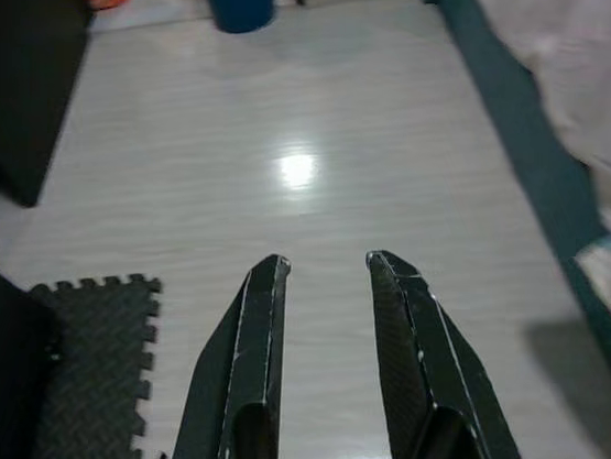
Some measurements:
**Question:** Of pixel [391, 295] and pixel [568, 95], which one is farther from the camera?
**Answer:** Pixel [568, 95], it's more distant.

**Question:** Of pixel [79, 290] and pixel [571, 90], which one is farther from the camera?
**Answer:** Pixel [79, 290], it's more distant.

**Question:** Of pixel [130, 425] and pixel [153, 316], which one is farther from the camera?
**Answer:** Pixel [153, 316], it's more distant.

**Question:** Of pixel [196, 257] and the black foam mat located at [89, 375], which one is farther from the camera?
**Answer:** Pixel [196, 257], it's more distant.

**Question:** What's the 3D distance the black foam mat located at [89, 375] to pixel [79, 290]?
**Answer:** Somewhere around 17.7 cm.

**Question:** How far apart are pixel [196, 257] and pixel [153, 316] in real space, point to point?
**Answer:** Roughly 14.0 cm.

